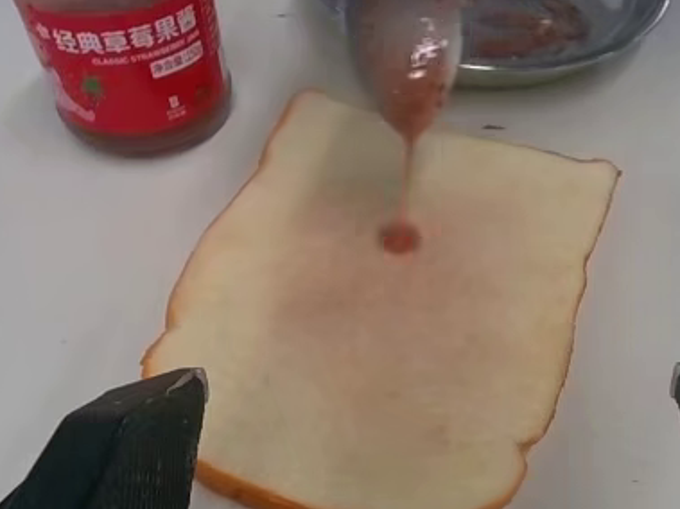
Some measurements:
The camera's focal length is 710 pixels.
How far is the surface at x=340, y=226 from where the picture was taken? 202 millimeters
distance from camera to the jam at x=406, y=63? 155 millimeters
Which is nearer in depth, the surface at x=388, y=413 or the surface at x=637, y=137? the surface at x=388, y=413
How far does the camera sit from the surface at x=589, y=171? 221 millimeters
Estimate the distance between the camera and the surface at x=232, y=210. 207 millimeters
